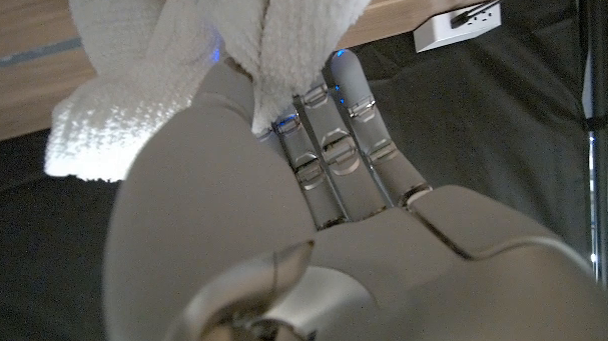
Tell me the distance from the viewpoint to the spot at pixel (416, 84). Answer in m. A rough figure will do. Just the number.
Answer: 0.57
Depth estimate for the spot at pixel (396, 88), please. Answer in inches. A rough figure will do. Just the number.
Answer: 22
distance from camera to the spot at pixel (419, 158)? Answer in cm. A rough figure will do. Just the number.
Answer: 55
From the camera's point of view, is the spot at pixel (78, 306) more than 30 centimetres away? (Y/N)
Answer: Y.
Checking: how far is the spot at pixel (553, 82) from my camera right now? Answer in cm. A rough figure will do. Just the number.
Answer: 50
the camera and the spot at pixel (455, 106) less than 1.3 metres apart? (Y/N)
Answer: Y.
